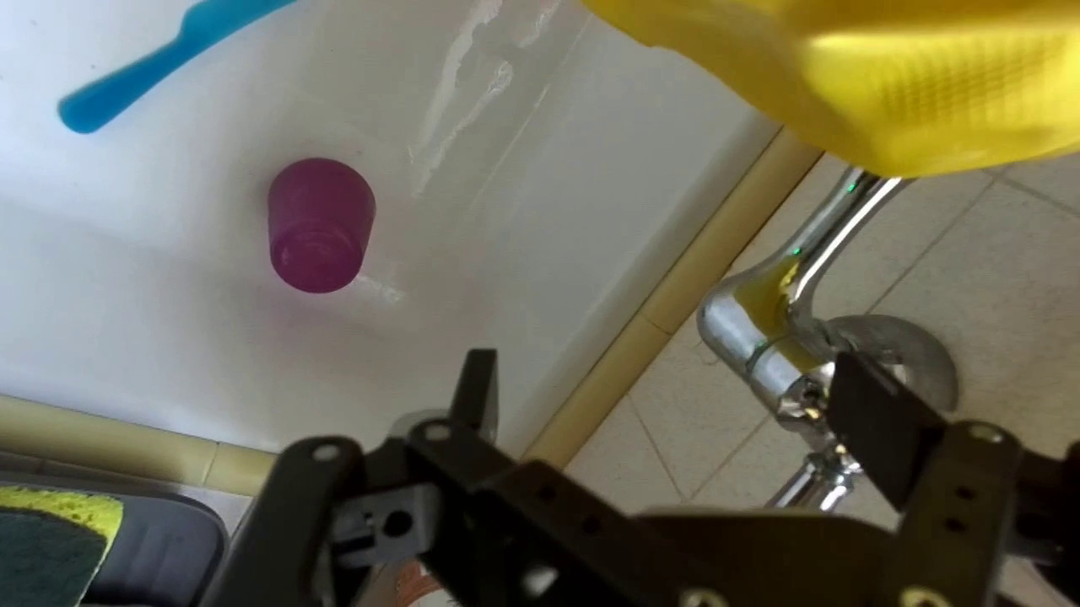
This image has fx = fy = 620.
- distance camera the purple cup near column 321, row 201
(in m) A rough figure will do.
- Its depth is about 0.42 m.
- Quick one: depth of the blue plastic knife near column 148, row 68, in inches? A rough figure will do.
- Its depth is about 16 in.
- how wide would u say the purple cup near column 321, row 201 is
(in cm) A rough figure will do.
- Around 7 cm, I'd say.
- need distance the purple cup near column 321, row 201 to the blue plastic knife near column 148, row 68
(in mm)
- roughly 132 mm
